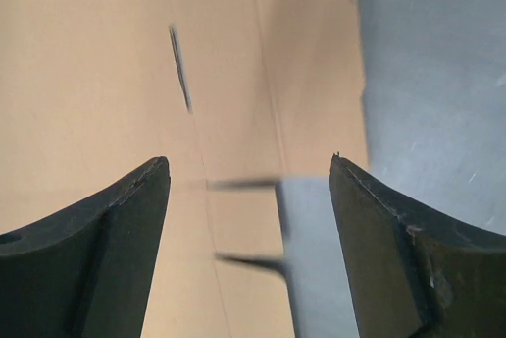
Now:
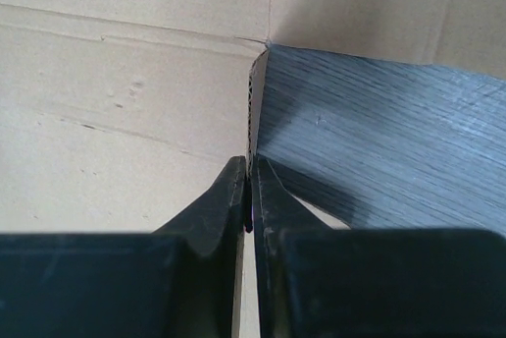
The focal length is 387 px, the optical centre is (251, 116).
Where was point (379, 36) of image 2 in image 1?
[297, 63]
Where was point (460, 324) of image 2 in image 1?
on the gripper
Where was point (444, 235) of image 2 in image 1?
on the gripper
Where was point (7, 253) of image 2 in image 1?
on the gripper
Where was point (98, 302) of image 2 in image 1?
on the gripper
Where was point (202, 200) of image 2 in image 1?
on the gripper
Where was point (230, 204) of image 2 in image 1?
on the gripper
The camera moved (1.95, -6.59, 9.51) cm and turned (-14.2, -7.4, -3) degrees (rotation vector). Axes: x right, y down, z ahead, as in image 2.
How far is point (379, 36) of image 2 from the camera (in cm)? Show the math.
Match in image 1: (297, 63)
Lens distortion: small
Corrected for the turn = (297, 63) rotated by (14.2, 7.4, 3) degrees = (360, -39)
Disparity in y = -39 - 36 = -75 px
Pixels from centre = -39 - 116 = -155 px
Depth = (focal length × move down - pixels from centre × move ahead) / disparity = (387 × (-6.59) - (-155) × 9.51) / (-75) = (-2550.33 - (-1474.05)) / (-75) = -1076.28 / (-75) = 14.4 cm
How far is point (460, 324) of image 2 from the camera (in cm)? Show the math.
Match in image 1: it moves with the camera, so can't triangulate
Depth ≈ 2.9 cm
